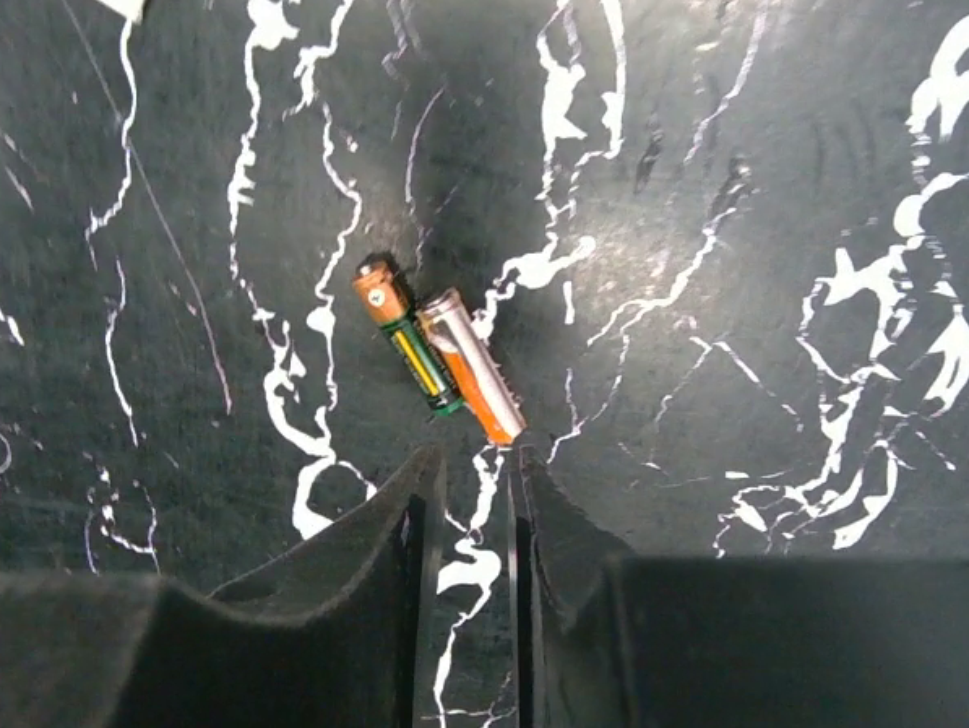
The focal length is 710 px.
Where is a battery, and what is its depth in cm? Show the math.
Position in the image: (377, 281)
Opposite edges: (365, 262), (446, 414)
Apparent span = √((446 − 365)² + (414 − 262)²) = 172 px
Physical span ≈ 4.4 cm
Depth = focal length × physical span ÷ apparent span = 710 × 4.4 ÷ 172 = 18.2 cm
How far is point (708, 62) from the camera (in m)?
0.16
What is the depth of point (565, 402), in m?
0.19
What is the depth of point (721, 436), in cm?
20.0
